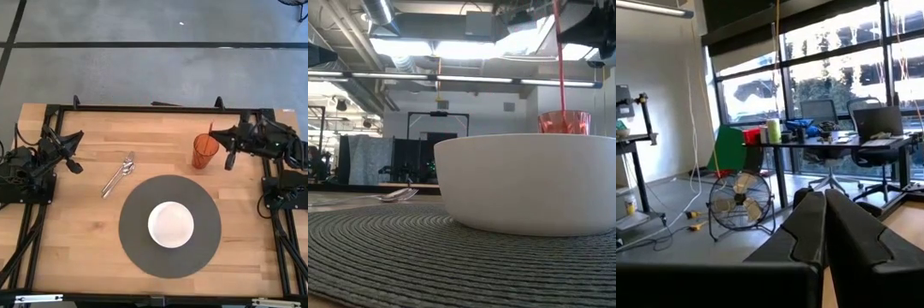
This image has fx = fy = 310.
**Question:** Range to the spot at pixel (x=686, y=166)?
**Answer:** Looks like 4.96 meters.

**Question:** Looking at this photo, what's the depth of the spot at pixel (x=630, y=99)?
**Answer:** I'd say 2.89 meters.

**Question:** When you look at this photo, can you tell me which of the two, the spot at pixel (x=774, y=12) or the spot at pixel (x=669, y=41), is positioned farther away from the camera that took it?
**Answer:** The more distant is the spot at pixel (x=669, y=41).

